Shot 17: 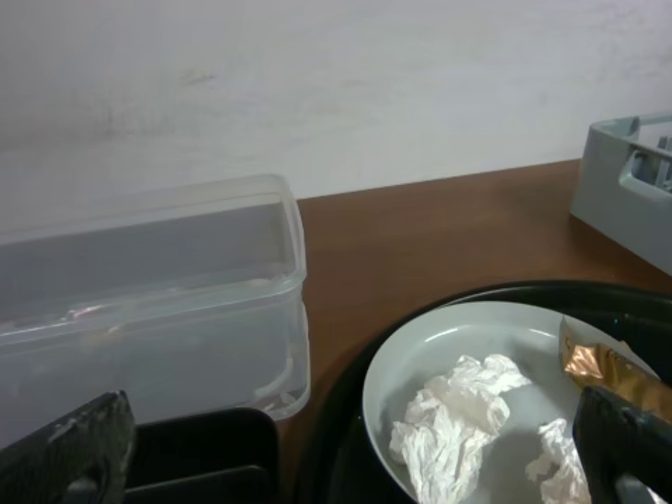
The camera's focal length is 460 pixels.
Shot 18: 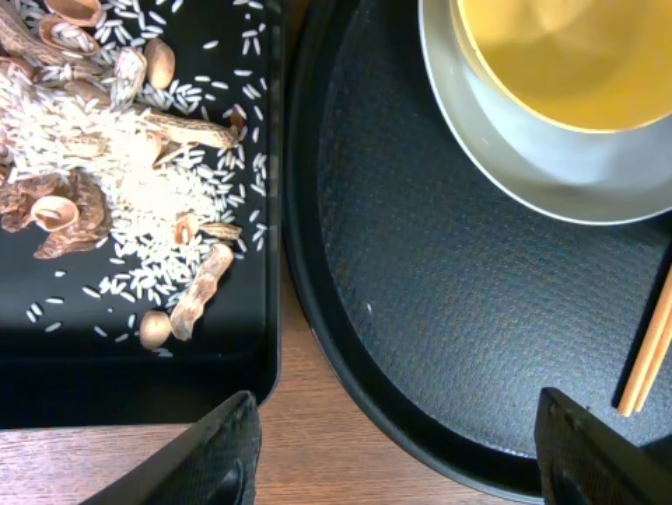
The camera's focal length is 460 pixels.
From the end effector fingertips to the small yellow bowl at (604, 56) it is 19.3 centimeters.
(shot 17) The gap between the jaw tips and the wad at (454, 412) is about 18.4 centimeters.
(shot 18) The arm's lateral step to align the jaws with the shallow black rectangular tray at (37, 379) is 16.1 centimeters to the left.
